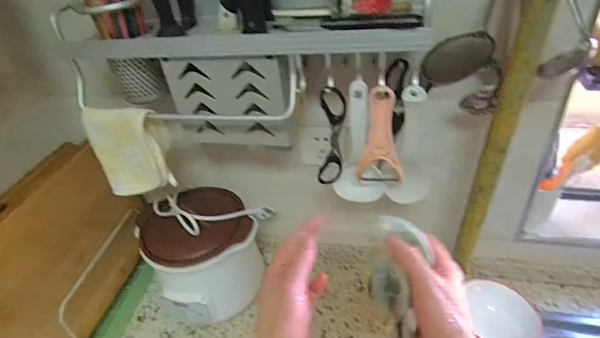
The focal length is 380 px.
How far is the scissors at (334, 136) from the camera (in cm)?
51.5
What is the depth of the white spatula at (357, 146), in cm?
51.4
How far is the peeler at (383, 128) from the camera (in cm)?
49.2
